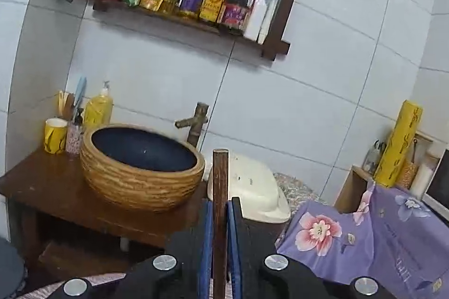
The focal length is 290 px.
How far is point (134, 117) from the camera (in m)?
1.08
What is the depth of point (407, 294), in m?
0.65
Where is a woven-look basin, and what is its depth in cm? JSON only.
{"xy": [134, 181], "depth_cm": 68.8}
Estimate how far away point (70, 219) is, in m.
0.66
